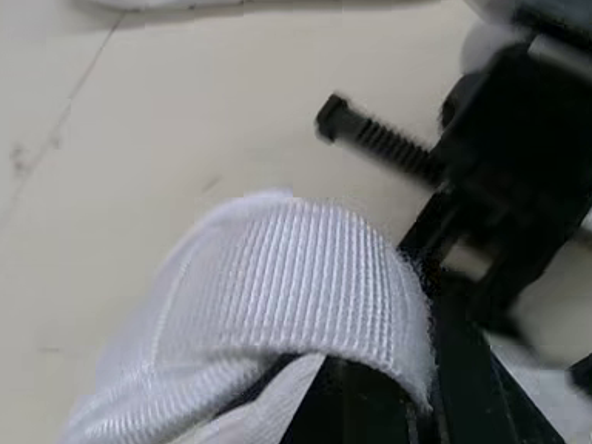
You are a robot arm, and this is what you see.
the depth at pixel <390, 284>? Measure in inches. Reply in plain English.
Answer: Pixel <390, 284> has a depth from the camera of 2.8 in.
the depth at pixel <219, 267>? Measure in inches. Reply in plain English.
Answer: Pixel <219, 267> has a depth from the camera of 2.9 in.
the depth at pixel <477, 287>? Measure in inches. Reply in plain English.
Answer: Pixel <477, 287> has a depth from the camera of 5.8 in.
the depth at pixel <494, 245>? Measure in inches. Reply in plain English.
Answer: Pixel <494, 245> has a depth from the camera of 5.8 in.
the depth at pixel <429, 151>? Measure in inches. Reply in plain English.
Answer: Pixel <429, 151> has a depth from the camera of 6.9 in.
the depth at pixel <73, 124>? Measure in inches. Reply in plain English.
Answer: Pixel <73, 124> has a depth from the camera of 12.9 in.
